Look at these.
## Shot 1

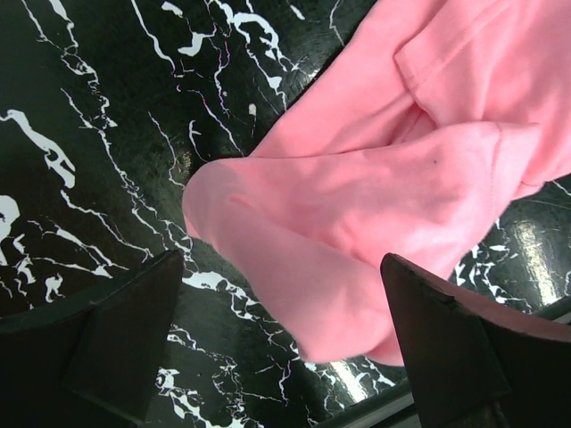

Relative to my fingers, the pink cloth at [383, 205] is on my right.
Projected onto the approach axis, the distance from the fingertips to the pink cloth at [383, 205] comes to 4.6 cm.
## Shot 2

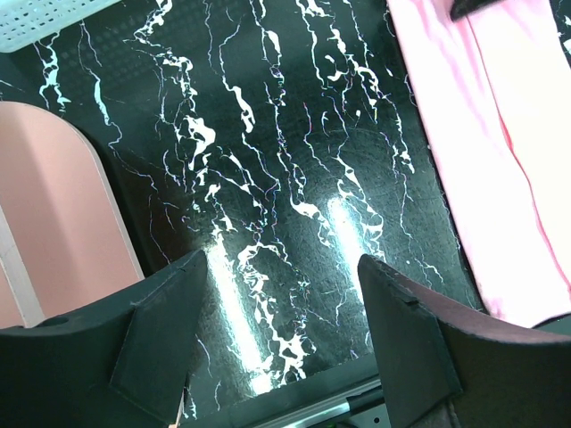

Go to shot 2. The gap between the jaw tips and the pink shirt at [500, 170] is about 34.9 cm.
